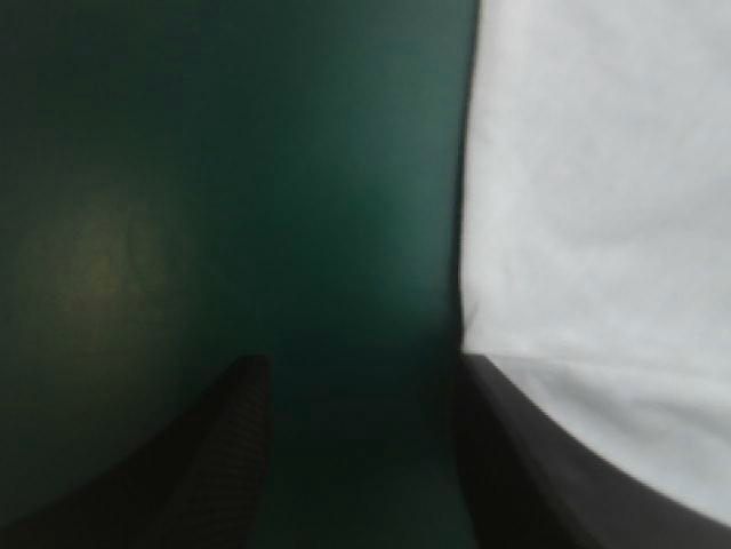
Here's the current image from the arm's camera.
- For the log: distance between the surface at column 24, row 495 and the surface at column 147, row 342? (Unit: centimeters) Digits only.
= 4.7
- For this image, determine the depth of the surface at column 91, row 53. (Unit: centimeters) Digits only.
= 13.2
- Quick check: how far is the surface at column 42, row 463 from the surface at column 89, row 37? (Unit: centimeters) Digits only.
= 10.2
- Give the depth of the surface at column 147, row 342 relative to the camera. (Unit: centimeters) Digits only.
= 13.6
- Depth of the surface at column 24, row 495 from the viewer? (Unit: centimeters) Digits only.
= 13.7
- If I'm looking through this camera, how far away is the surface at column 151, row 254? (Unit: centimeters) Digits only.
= 13.5
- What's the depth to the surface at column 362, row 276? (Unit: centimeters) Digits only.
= 13.8
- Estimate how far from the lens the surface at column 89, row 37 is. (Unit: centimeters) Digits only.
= 13.2
